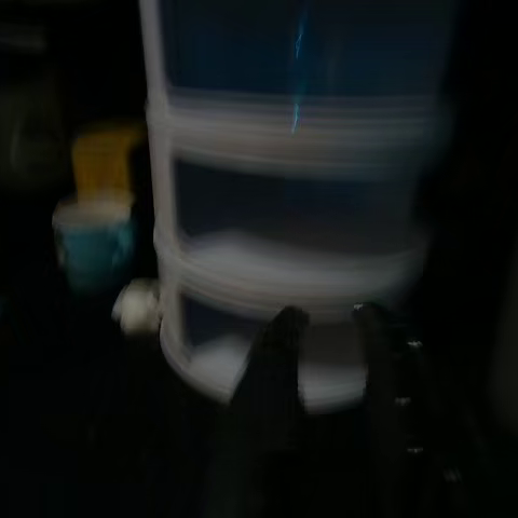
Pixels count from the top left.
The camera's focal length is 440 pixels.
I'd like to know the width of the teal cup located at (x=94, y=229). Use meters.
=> 0.080 m wide.
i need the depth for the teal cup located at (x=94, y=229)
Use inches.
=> 18.1 in or so.
